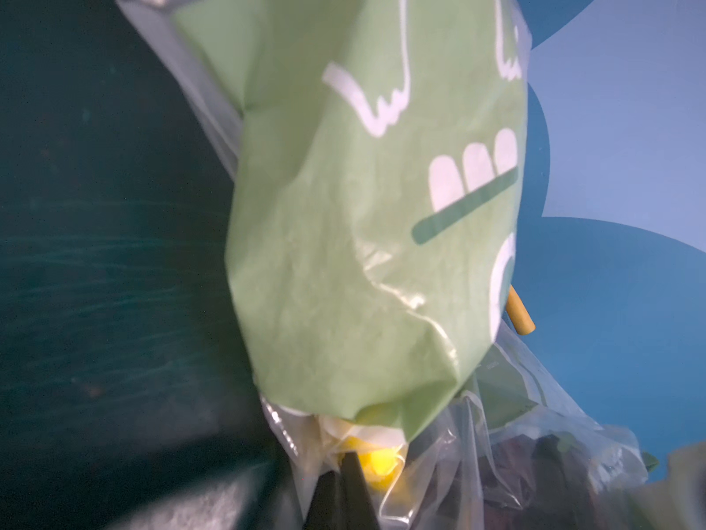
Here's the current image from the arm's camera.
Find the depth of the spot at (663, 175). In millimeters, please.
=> 395 mm
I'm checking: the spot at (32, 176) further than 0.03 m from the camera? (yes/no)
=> yes
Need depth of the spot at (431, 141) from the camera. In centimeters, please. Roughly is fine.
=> 7 cm
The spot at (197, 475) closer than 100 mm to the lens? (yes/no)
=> yes
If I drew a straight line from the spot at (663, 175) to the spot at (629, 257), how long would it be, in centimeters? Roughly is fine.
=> 10 cm
